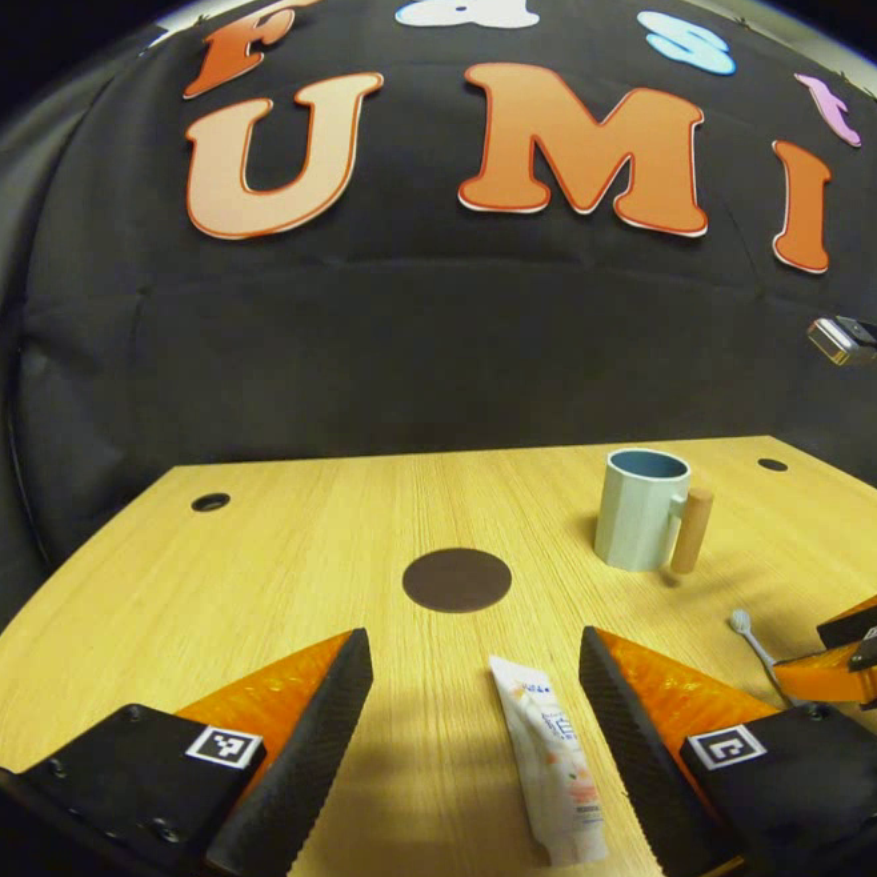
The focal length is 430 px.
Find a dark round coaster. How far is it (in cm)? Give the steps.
Pixel: (456, 583)
Edges: (403, 580), (511, 580)
Apparent span = 511 - 403 = 108 px
Actual span ≈ 9.3 cm
Depth = focal length * actual span / apparent span = 430 * 9.3 / 108 = 37.0 cm
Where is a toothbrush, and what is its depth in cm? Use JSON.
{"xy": [740, 616], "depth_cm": 27.6}
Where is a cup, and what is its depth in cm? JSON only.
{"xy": [652, 523], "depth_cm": 32.5}
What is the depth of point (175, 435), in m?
0.600
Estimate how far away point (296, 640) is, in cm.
27.7
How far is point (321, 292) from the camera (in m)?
0.528
